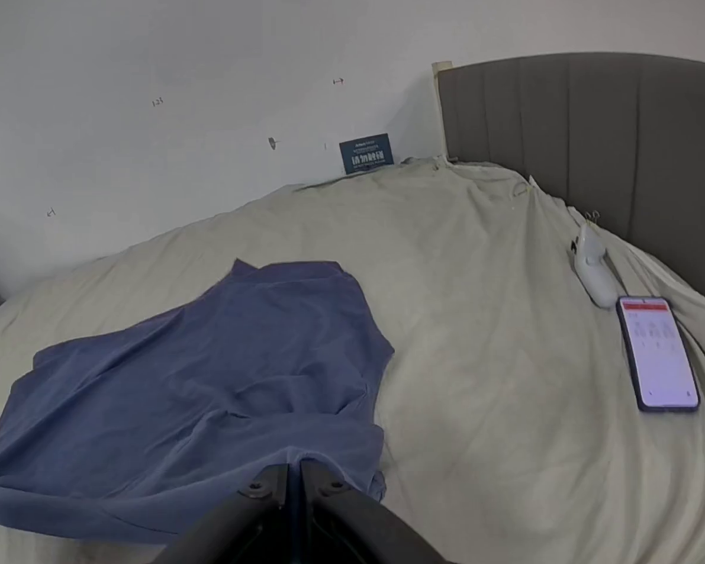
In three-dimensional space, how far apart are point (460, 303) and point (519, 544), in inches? 11.1
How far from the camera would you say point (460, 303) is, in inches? 16.2
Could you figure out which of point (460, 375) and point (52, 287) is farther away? point (52, 287)
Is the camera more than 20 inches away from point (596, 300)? No
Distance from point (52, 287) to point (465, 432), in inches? 52.4
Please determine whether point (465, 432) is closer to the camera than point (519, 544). No
